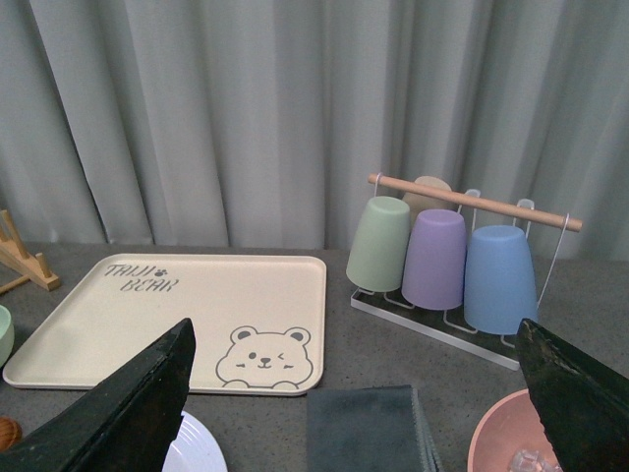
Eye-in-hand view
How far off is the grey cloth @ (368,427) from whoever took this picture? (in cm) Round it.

Approximately 39 cm.

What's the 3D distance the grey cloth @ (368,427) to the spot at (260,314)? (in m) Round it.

Approximately 0.22 m.

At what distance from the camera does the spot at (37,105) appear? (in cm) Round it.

Approximately 59 cm.

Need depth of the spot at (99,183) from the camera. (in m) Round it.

Approximately 0.65 m.

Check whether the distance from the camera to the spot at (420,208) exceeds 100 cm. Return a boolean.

False

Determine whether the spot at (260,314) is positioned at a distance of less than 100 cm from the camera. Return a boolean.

True

